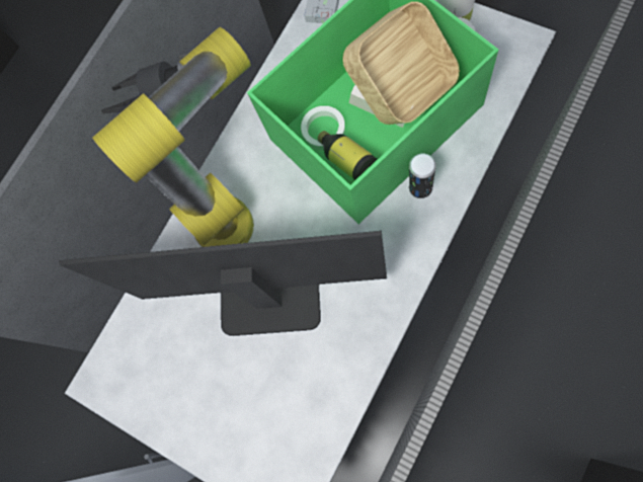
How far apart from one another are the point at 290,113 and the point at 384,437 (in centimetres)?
118.4

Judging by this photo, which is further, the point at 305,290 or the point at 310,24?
the point at 310,24

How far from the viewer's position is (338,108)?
1.41 m

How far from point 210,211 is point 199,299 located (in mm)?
239

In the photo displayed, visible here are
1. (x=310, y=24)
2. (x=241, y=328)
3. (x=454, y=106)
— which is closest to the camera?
(x=454, y=106)

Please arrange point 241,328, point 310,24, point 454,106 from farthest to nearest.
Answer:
point 310,24, point 241,328, point 454,106

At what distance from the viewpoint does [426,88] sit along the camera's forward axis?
1258 mm

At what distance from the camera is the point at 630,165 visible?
84.76 inches

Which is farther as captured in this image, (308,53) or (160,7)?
(160,7)

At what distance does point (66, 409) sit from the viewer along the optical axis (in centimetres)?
218.3

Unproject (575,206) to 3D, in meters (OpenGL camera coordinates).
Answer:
(0.911, 0.125, -2.139)

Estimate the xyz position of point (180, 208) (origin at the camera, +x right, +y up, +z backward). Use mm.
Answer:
(-274, 64, -1163)

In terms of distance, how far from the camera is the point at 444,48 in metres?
1.21

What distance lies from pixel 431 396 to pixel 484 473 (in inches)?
45.19

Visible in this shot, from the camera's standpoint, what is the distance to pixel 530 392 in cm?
199.2

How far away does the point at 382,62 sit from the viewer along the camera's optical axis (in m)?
1.21

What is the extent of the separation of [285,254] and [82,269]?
1.113ft

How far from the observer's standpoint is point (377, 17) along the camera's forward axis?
4.424 feet

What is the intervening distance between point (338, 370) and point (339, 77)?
68.3 cm

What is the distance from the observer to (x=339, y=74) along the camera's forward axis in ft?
4.64

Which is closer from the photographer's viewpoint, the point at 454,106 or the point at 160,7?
the point at 454,106

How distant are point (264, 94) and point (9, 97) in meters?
1.85

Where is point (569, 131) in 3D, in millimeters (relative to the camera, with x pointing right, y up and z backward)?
(442, 196, -1064)
